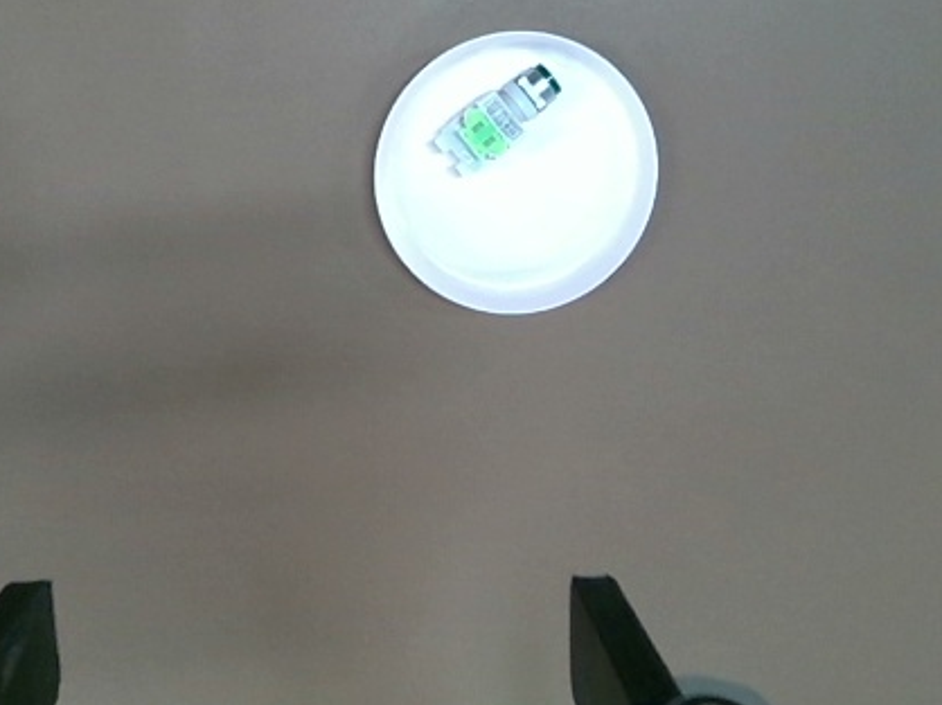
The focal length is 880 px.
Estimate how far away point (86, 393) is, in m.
0.623
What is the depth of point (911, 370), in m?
0.612
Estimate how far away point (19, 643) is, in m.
0.133
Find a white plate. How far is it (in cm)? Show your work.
Position in the image: (523, 235)
Opposite edges: (375, 172), (656, 172)
Apparent size = 656 - 375 = 281 px
Real size ≈ 18.4 cm
Distance = focal length · real size / apparent size = 880 · 18.4 / 281 = 57.6 cm
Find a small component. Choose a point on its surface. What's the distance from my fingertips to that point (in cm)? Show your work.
Where the fingertips would meet: at (312, 595), depth ≈ 16.4 cm
Small component: at (487, 127), depth ≈ 54.8 cm
Ahead = object depth - fingertip depth = 54.8 - 16.4 = 38.4 cm
Right of the fingertips ≈ 8.5 cm
Down from the fingertips ≈ -15.5 cm
Total distance = √(ahead² + right² + down²) = √(38.4² + 8.5² + (-15.5)²) = 42.3 cm
